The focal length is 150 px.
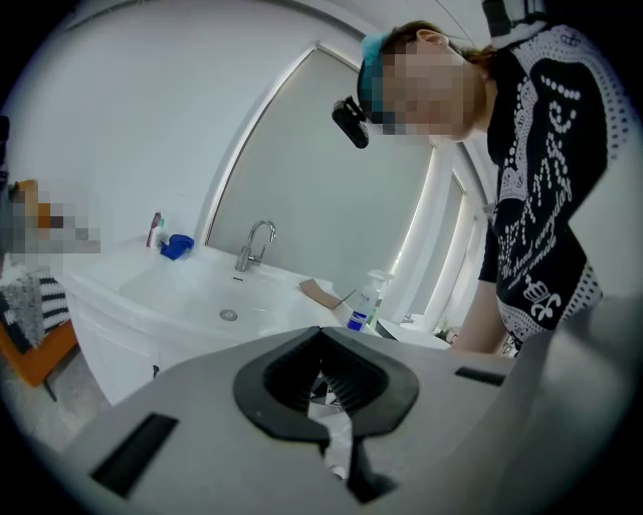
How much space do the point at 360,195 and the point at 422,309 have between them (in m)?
1.855

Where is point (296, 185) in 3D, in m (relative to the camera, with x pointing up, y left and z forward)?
(0.436, 0.150, 0.898)

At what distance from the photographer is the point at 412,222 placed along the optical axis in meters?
1.396

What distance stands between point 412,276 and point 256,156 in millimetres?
1546

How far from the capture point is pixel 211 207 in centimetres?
69.5

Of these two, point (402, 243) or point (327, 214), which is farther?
point (402, 243)

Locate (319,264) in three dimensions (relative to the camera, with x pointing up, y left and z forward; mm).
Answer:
(-67, 6, 1096)

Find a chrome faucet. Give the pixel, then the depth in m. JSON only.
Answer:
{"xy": [243, 260], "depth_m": 0.635}

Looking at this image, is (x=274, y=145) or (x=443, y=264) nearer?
(x=274, y=145)

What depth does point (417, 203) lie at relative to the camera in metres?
1.371

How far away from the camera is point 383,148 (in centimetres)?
107.0

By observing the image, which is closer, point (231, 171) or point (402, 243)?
point (231, 171)

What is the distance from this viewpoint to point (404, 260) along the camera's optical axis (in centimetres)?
138.6

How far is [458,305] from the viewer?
2148 millimetres

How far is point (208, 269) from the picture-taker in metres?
0.546

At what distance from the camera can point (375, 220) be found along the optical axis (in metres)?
1.202

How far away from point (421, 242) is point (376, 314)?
2.751ft

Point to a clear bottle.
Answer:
[368,303]

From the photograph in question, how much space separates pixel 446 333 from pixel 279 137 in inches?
137.45
